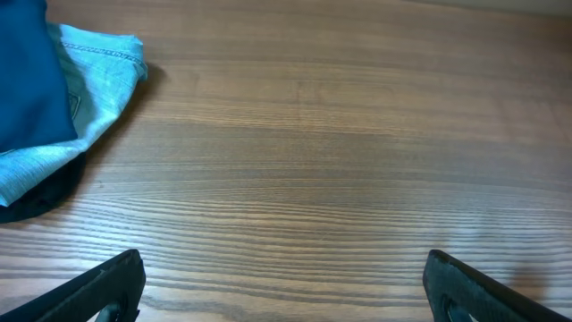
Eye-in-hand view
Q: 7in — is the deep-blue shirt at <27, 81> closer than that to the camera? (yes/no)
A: no
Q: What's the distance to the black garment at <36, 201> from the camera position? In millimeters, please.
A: 325mm
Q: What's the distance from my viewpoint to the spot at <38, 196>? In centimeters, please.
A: 32.4cm
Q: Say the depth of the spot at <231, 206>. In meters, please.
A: 0.368m
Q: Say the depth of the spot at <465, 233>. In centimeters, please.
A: 38.8cm
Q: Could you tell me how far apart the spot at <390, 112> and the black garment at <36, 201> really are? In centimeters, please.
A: 49.7cm
